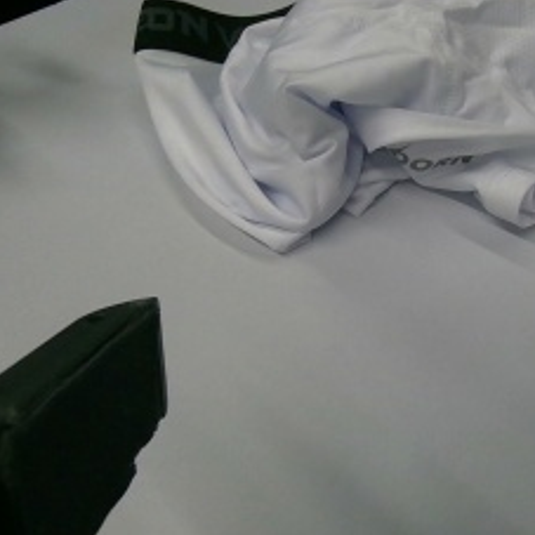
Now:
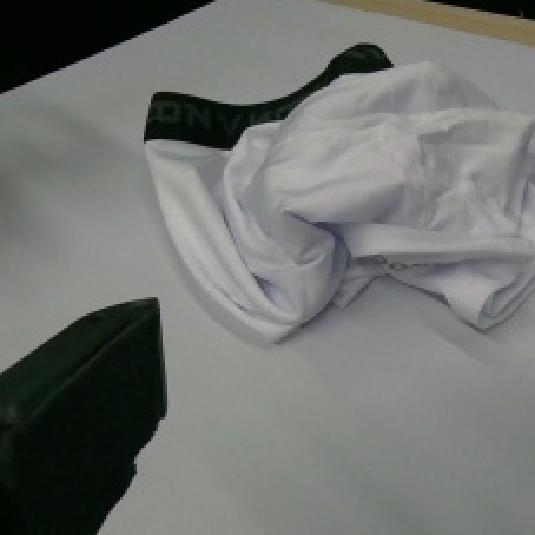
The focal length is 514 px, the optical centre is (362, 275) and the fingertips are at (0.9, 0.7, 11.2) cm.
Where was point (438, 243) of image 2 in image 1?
[469, 128]
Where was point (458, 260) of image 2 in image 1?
[491, 151]
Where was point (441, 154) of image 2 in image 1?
[470, 35]
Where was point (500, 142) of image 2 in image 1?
out of view
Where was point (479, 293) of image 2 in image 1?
[518, 185]
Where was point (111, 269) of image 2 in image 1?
[98, 191]
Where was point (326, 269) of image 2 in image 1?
[338, 165]
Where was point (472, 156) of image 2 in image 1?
[506, 40]
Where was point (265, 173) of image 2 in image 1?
[266, 58]
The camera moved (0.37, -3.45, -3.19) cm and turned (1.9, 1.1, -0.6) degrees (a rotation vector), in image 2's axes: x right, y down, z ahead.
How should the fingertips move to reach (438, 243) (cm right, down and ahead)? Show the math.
In image 1: (469, 128)
Lens distortion: small
With the camera's turn undone = (469, 128) rotated by (-1.9, -1.1, 0.6) degrees = (459, 148)
Shift in y = 148 - 243 = -95 px
Pixels from centre = 148 - 275 = -127 px
Depth = (focal length * move down - pixels from centre * move ahead) / shift = (514 * (-3.45) - (-127) * (-3.19)) / (-95) = (-1773.3 - 405.13) / (-95) = -2178.43 / (-95) = 22.9 cm
Right of the camera = (x - centre x) * depth / focal length = (438 - 362) * 22.9 / 514 = 3.4 cm
Down from the camera = (y - centre y) * depth / focal length = (243 - 275) * 22.9 / 514 = -1.4 cm
From the fingertips = (right, down, depth) - fingertips = (3.4, -1.4, 22.9) - (0.9, 0.7, 11.2) = (2.5, -2.1, 11.7) cm
Would closing now pinch that exact spot? no
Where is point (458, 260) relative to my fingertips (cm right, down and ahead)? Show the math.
In image 1: (491, 151)
Lens distortion: small
With the camera's turn undone = (491, 151) rotated by (-1.9, -1.1, 0.6) degrees = (481, 171)
Shift in y = 171 - 260 = -89 px
Pixels from centre = 171 - 275 = -104 px
Depth = (focal length * move down - pixels from centre * move ahead) / shift = (514 * (-3.45) - (-104) * (-3.19)) / (-89) = (-1773.3 - 331.76) / (-89) = -2105.06 / (-89) = 23.7 cm
Right of the camera = (x - centre x) * depth / focal length = (458 - 362) * 23.7 / 514 = 4.4 cm
Down from the camera = (y - centre y) * depth / focal length = (260 - 275) * 23.7 / 514 = -0.7 cm
From the fingertips = (right, down, depth) - fingertips = (4.4, -0.7, 23.7) - (0.9, 0.7, 11.2) = (3.5, -1.4, 12.5) cm
Would closing now pinch that exact spot? no
